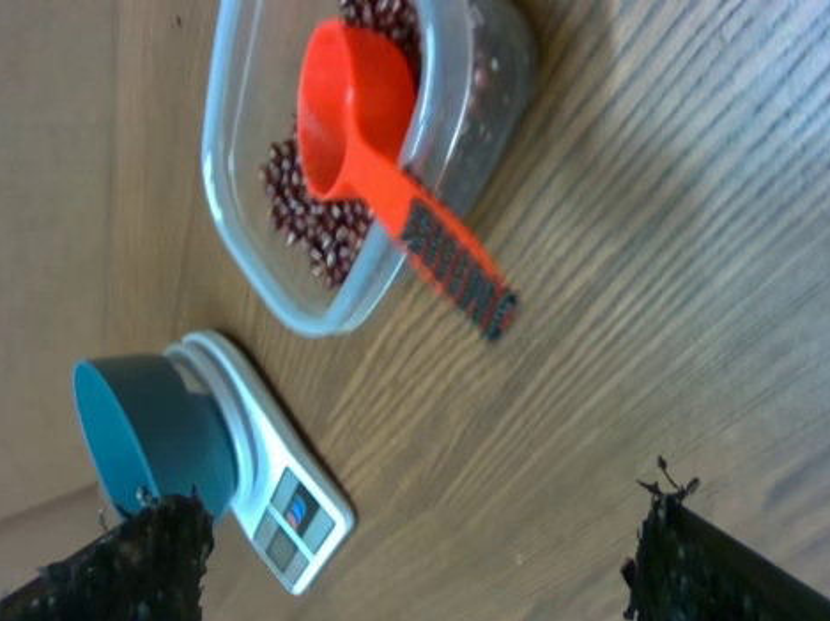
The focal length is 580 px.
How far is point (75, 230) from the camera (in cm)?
63.6
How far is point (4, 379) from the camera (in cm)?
73.4
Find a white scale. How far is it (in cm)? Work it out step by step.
Pixel: (291, 510)
Opposite edges: (175, 345), (326, 561)
Apparent size = sqrt((326 - 175)^2 + (561 - 345)^2) = 264 px
True size: about 20.1 cm
Depth = focal length * true size / apparent size = 580 * 20.1 / 264 = 44.2 cm
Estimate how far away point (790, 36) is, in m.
0.16
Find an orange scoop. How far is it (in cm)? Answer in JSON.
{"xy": [354, 91], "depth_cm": 19.6}
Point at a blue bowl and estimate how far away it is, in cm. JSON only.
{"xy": [158, 439], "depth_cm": 37.5}
